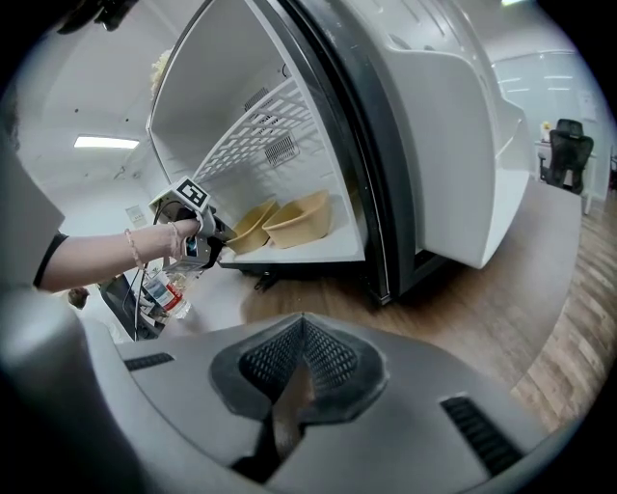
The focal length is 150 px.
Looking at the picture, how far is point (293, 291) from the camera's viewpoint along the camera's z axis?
23.8 cm

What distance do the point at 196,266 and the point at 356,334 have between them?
10.16 inches

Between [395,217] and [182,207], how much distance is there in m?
0.307

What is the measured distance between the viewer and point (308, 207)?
1.183 ft

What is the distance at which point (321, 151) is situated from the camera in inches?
11.88

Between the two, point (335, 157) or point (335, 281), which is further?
point (335, 281)

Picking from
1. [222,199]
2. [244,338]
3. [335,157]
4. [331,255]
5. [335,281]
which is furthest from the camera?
[222,199]

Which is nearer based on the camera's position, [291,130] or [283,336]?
[283,336]

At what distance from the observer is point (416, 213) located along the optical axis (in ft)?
0.297

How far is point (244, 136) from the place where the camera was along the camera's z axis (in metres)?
0.210

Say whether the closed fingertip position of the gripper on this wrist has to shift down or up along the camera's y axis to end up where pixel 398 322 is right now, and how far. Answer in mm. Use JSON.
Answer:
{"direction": "down", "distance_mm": 33}

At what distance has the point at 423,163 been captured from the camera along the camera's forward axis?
6.7 cm

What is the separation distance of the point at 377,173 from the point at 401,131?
0.104ft

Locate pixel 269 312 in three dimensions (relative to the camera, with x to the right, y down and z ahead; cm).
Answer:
(-5.9, 11.2, 21.8)

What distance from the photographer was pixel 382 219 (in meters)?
0.093

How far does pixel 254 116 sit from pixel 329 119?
0.506 ft

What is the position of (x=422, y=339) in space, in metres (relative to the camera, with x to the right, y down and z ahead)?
(0.112, 0.093, 0.102)

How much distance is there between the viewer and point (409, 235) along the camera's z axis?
9.3cm

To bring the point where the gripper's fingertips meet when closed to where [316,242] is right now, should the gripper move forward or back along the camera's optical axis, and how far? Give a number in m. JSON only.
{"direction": "forward", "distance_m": 0.120}

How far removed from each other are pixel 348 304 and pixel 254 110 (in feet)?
0.918

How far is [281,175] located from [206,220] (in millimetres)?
239

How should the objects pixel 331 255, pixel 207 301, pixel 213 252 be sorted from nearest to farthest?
1. pixel 331 255
2. pixel 213 252
3. pixel 207 301

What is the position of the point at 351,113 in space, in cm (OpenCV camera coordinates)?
(2.5, -7.2, 6.4)

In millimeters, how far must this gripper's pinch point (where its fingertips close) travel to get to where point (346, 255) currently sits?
96

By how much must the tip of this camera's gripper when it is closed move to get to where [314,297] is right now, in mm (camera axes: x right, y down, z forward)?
(20, 30, 103)

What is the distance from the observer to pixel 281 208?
1.092ft
